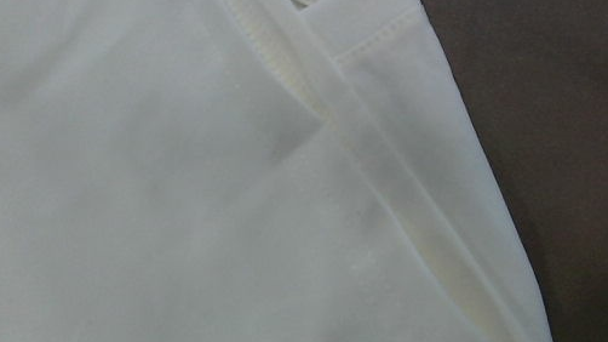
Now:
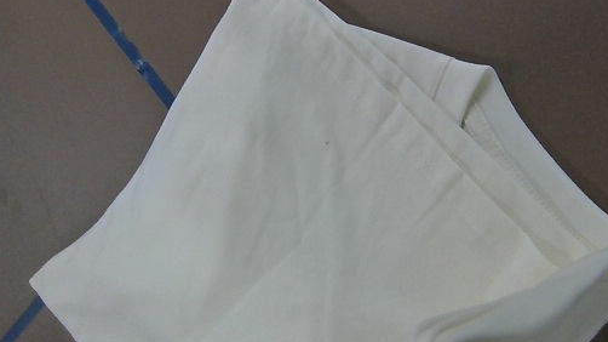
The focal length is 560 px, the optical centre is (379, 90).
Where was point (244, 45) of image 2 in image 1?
out of view
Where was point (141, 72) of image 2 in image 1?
out of view
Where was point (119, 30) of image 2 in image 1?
out of view
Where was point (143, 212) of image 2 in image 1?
out of view
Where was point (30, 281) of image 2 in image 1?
out of view
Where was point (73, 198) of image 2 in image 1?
out of view
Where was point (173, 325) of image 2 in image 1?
out of view
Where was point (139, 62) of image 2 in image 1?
out of view
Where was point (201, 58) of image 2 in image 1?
out of view
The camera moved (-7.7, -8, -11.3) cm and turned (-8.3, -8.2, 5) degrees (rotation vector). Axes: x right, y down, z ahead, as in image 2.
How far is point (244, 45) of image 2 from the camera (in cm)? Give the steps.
Same point in image 1: out of view, so can't triangulate
Depth ≈ 36.1 cm
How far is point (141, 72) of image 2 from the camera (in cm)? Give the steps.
Same point in image 1: out of view, so can't triangulate
Depth ≈ 39.5 cm
